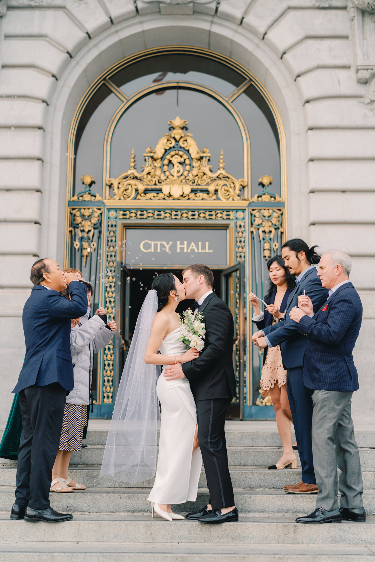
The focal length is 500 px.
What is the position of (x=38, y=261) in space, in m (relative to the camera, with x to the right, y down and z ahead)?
(-1.41, -0.19, 4.72)

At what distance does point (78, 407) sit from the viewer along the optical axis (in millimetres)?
5008

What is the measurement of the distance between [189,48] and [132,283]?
472 cm

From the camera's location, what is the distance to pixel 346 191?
8227 millimetres

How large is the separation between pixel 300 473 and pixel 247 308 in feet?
12.8

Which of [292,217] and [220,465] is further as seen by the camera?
[292,217]

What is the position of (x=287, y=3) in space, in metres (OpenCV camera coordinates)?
(1.74, -4.87, 8.73)

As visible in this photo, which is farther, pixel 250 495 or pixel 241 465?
pixel 241 465

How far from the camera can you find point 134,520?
13.8 feet

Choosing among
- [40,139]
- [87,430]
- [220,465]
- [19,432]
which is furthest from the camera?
[40,139]

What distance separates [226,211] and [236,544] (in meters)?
6.09

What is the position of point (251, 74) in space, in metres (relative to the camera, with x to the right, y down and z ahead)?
(1.23, -3.97, 9.57)

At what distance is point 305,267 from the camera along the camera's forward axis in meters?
5.25

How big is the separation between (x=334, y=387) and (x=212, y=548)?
1.63 metres

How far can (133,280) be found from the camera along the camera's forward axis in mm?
9031

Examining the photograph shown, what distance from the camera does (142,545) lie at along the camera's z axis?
13.3 ft

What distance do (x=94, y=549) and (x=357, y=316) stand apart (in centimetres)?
288

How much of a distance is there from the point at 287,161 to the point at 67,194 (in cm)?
402

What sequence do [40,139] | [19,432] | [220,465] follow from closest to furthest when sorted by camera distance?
[220,465], [19,432], [40,139]

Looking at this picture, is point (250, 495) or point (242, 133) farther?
point (242, 133)

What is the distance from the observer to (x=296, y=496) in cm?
460

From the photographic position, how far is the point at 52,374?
14.1 ft

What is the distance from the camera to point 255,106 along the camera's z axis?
9.63m
